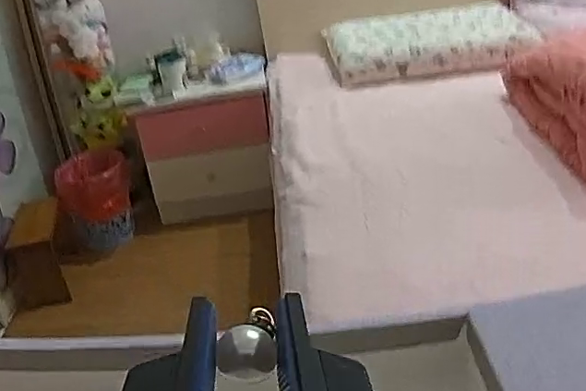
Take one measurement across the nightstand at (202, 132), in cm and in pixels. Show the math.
Physical size ≈ 45.6 cm
Edges: (195, 85), (216, 215)
Size in the image = √((216 - 195)² + (215 - 85)²) = 132 px
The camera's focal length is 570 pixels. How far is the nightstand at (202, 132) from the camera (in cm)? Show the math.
Depth = focal length × physical size / size in the image = 570 × 45.6 / 132 = 196.9 cm
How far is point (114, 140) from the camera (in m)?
2.029
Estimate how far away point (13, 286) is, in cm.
167.9
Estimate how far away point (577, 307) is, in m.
0.275
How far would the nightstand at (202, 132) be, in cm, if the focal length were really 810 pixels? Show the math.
Depth = focal length × physical size / size in the image = 810 × 45.6 / 132 = 279.8 cm
